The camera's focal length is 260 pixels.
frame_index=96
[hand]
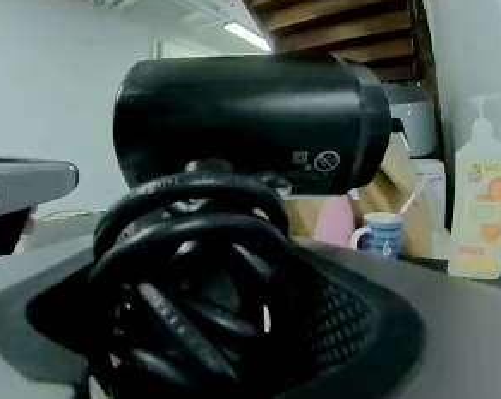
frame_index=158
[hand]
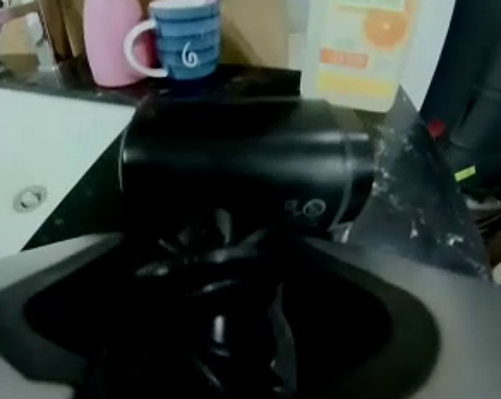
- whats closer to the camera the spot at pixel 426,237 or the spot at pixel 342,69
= spot at pixel 426,237
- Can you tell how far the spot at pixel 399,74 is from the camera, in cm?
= 21
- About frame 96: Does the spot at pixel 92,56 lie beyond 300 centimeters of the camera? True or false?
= false
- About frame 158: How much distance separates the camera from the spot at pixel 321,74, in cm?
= 22
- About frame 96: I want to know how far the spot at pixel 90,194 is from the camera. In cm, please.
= 227
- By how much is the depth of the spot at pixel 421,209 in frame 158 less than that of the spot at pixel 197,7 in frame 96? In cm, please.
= 226
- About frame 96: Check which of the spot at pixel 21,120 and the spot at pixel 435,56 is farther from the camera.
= spot at pixel 435,56
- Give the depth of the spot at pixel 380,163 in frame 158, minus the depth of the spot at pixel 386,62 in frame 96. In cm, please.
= -197
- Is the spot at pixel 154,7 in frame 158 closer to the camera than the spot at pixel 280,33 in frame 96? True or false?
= true
